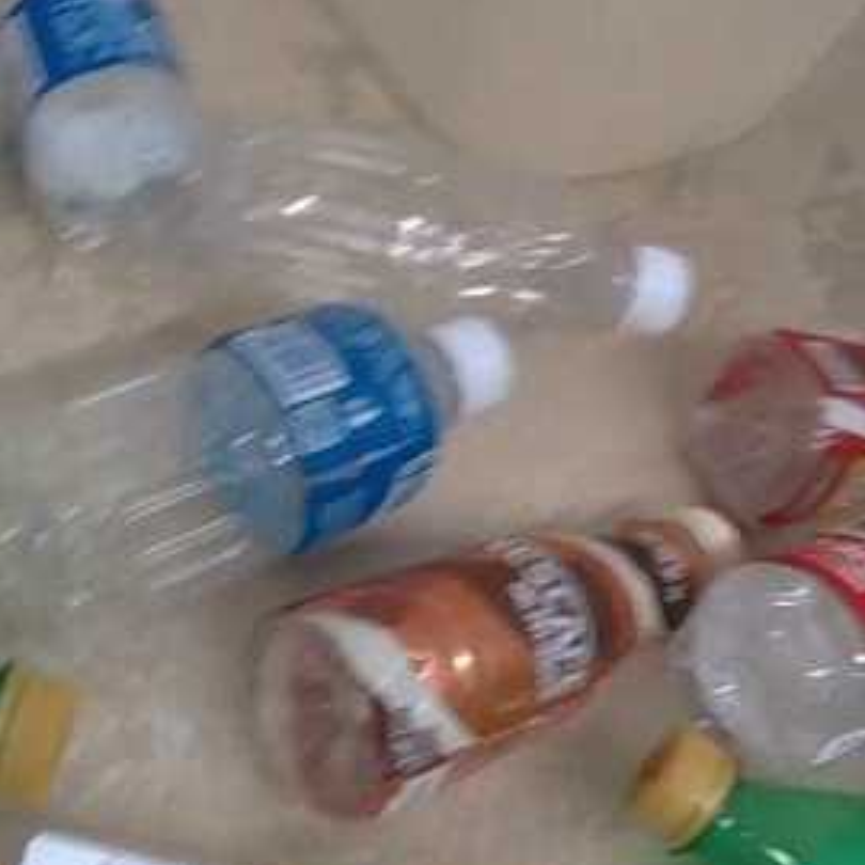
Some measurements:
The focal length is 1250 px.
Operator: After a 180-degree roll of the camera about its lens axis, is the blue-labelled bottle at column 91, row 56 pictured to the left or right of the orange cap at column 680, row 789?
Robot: right
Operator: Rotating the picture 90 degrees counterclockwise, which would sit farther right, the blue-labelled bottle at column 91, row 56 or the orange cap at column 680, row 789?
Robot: the orange cap
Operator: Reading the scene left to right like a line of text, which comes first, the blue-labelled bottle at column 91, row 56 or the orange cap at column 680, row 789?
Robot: the blue-labelled bottle
